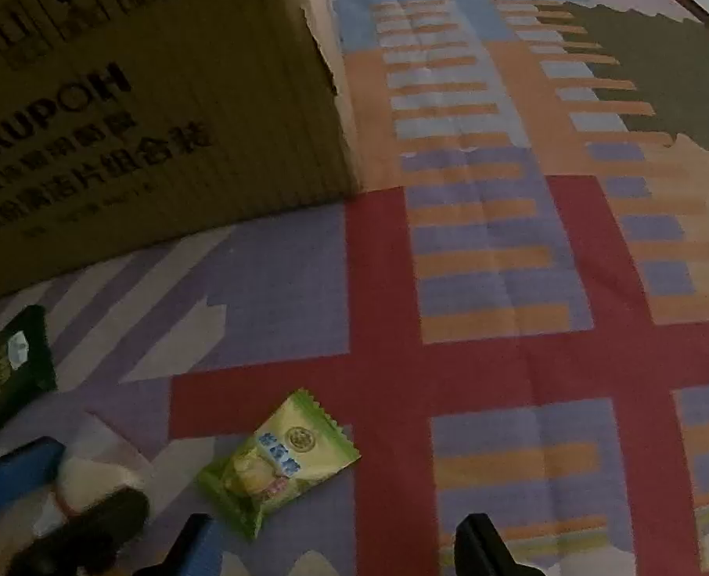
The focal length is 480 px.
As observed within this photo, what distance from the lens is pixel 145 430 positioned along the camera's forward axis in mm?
159

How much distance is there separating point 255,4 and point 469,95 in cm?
14.3

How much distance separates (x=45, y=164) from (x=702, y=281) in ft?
0.836

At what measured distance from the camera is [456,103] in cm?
23.0

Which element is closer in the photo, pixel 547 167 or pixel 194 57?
pixel 194 57

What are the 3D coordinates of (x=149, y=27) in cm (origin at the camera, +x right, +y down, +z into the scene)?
(-5.7, -8.0, 11.8)

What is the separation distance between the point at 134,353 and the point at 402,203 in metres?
0.124

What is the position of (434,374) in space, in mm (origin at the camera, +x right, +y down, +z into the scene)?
(26, 28, 153)

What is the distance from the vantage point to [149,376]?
0.172 m

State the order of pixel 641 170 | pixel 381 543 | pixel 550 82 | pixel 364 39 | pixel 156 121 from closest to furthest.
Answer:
pixel 381 543 → pixel 156 121 → pixel 641 170 → pixel 550 82 → pixel 364 39

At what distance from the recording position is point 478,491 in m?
0.130

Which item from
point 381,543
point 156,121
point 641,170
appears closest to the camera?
point 381,543

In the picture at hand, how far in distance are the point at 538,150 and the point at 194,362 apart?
172 millimetres

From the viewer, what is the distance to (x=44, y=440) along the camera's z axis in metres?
0.149

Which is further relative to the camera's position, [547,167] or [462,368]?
[547,167]

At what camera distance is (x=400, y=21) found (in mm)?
293

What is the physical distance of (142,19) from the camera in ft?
0.380

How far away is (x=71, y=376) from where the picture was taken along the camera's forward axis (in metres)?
0.179

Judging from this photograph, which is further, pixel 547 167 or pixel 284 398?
pixel 547 167

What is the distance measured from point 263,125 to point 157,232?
2.93 inches

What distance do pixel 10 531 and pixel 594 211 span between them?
0.277m

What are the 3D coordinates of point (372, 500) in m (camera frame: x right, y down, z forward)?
(0.006, 0.063, 0.134)

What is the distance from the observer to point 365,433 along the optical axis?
0.146 meters
